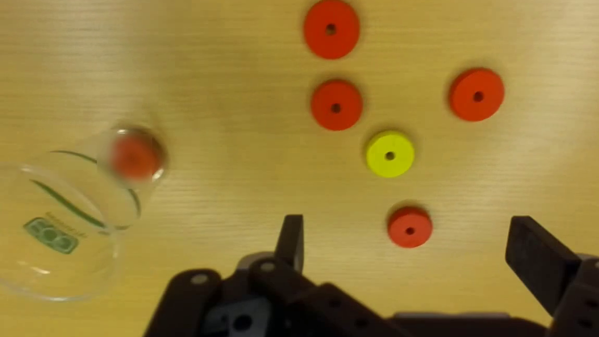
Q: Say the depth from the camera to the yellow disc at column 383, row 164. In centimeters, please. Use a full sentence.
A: In camera coordinates, the yellow disc at column 383, row 164 has a depth of 29.4 centimeters.
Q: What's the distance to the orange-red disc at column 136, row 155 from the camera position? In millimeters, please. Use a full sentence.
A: The orange-red disc at column 136, row 155 is at a depth of 285 millimeters.
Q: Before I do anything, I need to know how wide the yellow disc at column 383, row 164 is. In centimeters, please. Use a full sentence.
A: The yellow disc at column 383, row 164 has a width of 3.6 centimeters.
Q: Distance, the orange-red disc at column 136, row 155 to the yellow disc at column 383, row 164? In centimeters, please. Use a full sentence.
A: The actual distance between the orange-red disc at column 136, row 155 and the yellow disc at column 383, row 164 is close to 18.5 centimeters.
